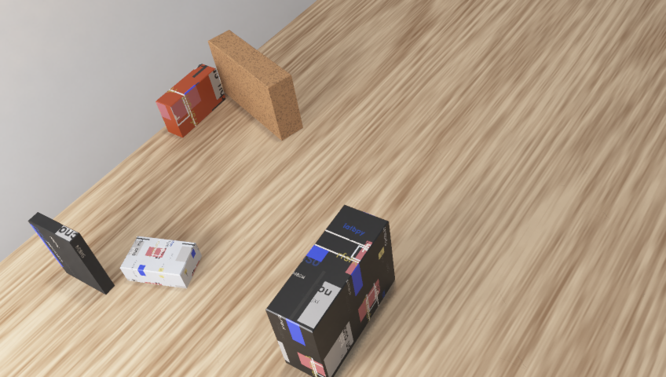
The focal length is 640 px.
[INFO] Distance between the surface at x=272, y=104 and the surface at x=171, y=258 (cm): 18.8
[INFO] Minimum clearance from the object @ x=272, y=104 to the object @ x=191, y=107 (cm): 0.6
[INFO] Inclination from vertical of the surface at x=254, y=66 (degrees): 90
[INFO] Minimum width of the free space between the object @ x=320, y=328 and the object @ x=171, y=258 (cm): 12.1
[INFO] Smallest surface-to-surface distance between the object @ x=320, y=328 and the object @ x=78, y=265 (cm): 18.5
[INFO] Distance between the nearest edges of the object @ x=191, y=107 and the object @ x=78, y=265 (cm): 18.3
